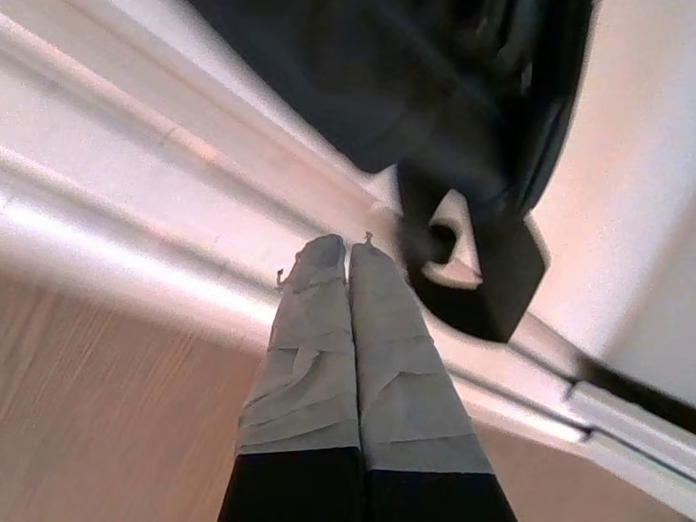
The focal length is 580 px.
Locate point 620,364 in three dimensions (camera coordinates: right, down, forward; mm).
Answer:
(292, 113, 652)

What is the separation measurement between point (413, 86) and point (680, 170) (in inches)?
20.86

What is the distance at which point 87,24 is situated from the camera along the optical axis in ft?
0.737

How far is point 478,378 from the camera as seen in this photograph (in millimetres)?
540

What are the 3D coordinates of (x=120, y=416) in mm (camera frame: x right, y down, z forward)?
(-153, 104, 369)

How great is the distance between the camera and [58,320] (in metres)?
0.321

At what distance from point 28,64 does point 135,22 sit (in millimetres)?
48

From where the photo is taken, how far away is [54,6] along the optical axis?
0.215 metres

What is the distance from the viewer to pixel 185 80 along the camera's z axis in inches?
10.30

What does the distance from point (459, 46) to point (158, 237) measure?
6.31 inches

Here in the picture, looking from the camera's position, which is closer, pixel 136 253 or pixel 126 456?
pixel 136 253

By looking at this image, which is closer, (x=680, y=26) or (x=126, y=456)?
(x=126, y=456)

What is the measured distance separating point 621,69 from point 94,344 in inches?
19.12

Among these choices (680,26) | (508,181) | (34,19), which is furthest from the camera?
(680,26)

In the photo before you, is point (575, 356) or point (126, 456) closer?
point (126, 456)

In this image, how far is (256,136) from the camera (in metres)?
0.297

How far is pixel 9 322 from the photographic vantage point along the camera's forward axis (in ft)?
0.987

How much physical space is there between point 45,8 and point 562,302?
0.534 m

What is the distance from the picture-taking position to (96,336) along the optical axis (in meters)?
0.340

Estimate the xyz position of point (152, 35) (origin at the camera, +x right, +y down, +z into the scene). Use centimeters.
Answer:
(-8.5, -9.8, 24.5)

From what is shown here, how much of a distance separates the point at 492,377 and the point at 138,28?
0.444 meters

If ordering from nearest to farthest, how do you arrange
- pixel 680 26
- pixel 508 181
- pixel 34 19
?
pixel 34 19 → pixel 508 181 → pixel 680 26

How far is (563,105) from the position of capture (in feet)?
0.879
